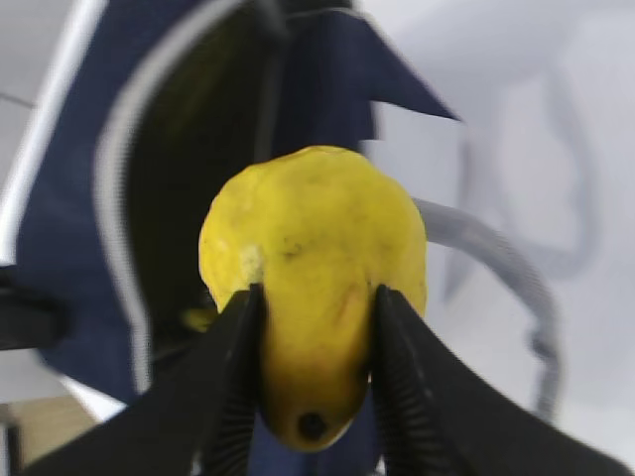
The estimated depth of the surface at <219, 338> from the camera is 0.093 m.
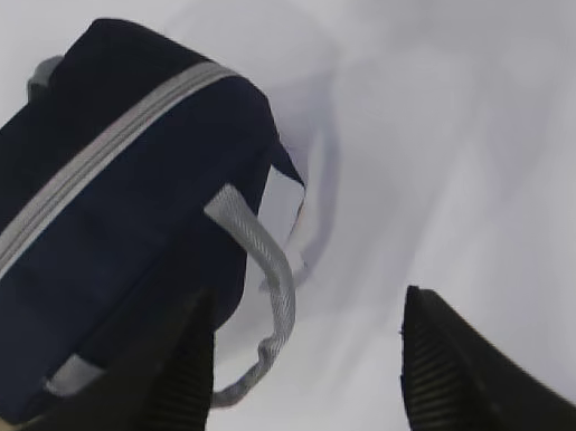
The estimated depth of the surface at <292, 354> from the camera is 0.450 m.
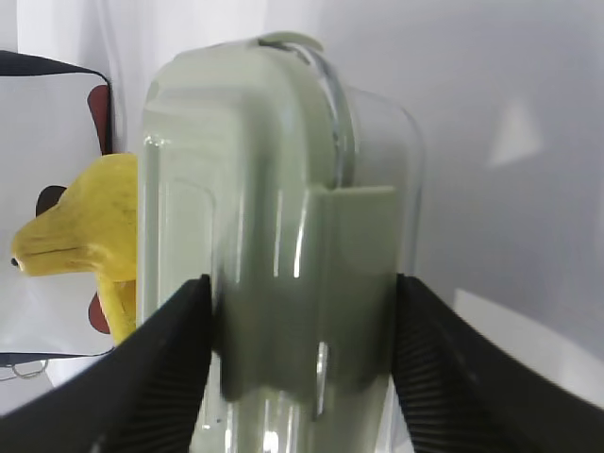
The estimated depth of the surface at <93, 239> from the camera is 0.245 m.
